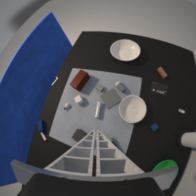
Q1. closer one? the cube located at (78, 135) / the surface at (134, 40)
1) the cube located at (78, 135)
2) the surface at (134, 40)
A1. 1

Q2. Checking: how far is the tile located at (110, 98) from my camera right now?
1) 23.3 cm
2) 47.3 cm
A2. 2

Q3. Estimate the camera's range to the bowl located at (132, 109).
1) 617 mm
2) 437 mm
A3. 2

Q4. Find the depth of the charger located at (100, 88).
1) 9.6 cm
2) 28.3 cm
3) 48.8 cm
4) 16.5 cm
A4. 3

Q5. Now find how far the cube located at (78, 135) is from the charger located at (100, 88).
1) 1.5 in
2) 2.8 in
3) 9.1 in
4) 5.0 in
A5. 3

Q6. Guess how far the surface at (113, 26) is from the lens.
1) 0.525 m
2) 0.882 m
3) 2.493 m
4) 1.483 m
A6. 4

